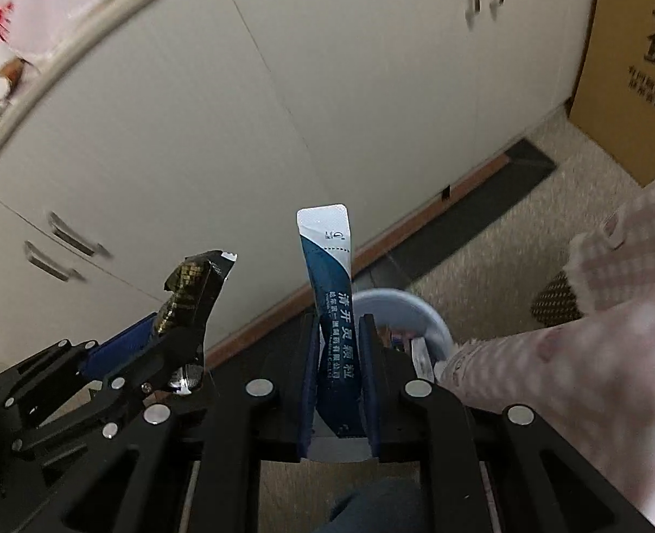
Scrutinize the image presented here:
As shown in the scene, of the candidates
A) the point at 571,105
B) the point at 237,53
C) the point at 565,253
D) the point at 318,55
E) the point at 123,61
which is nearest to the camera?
the point at 123,61

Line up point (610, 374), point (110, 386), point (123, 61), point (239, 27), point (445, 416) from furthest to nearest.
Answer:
point (239, 27), point (123, 61), point (110, 386), point (610, 374), point (445, 416)

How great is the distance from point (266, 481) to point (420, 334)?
0.550 metres

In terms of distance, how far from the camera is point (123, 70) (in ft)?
0.853

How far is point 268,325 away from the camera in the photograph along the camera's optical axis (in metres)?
0.865

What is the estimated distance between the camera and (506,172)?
2.796 ft

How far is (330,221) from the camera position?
142 millimetres

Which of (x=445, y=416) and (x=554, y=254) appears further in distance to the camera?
(x=554, y=254)

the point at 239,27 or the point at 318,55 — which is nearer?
the point at 239,27

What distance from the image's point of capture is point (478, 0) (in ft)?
1.232

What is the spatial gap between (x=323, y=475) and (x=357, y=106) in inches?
31.30

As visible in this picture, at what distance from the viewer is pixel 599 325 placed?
0.370 ft

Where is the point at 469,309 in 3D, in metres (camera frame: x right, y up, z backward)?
(0.339, -0.109, -0.751)

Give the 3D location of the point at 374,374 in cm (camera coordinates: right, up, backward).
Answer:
(1.3, -3.0, -8.9)

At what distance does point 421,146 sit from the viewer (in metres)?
0.631

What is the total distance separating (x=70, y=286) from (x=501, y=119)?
988 mm

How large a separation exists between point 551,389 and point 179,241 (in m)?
0.519

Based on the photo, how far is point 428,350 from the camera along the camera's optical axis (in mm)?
681

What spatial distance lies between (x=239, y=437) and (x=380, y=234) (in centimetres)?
78.3

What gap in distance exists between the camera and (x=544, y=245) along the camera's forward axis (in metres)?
0.742

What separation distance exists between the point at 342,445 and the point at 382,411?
0.025 metres

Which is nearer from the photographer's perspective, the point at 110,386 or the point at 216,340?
the point at 110,386

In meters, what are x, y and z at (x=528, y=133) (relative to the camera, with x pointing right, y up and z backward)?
(0.641, 0.413, -0.868)
